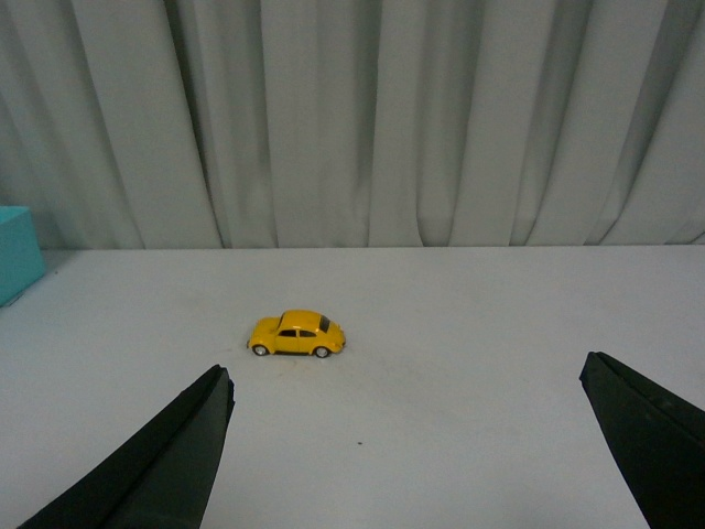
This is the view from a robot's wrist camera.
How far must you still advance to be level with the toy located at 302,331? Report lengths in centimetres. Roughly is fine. 30 centimetres
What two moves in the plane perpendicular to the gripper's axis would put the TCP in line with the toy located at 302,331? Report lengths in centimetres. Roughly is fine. 6 centimetres to the left / 22 centimetres down
